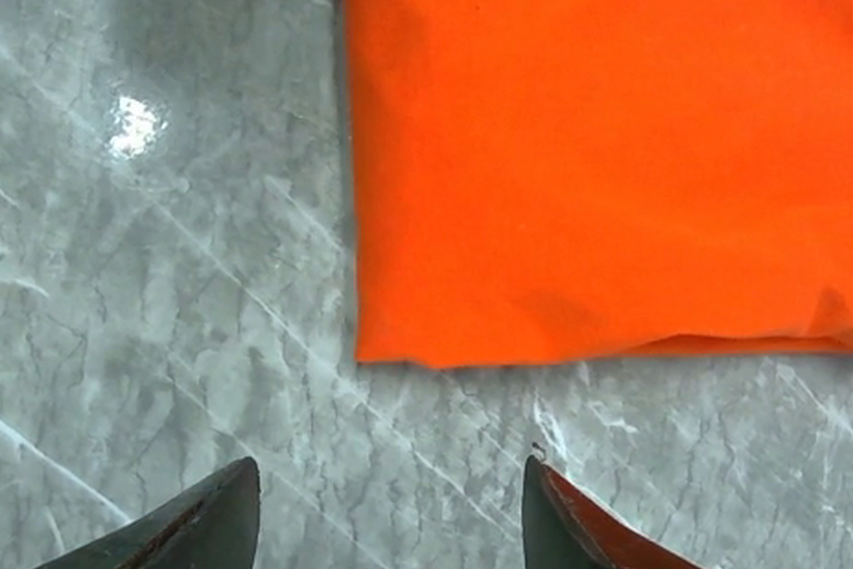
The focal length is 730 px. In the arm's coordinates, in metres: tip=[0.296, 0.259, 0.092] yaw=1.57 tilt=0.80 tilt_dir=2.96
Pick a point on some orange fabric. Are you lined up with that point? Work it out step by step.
Orange fabric: at (632, 153)
Where the gripper would land, going straight down: (351, 426)
Offset right in the picture ≈ 0.082 m
Offset up in the picture ≈ 0.081 m
Picture right, in the arm's axes = (cos(yaw), sin(yaw)) = (cos(1.57), sin(1.57)) = (0.001, 1.000)
Picture up, in the arm's axes = (-sin(yaw), cos(yaw)) = (-1.000, 0.001)
Move = offset right × picture right + offset up × picture up = 0.082 × (0.001, 1.000) + 0.081 × (-1.000, 0.001) = (-0.081, 0.082) m
New position = tip + move = (0.296, 0.259) + (-0.081, 0.082) = (0.215, 0.341) m
Distance to move = √((-0.081)² + 0.082²) = 0.115 m
Lined up (within 0.02 m)? 0.115 ≥ 0.02, so no
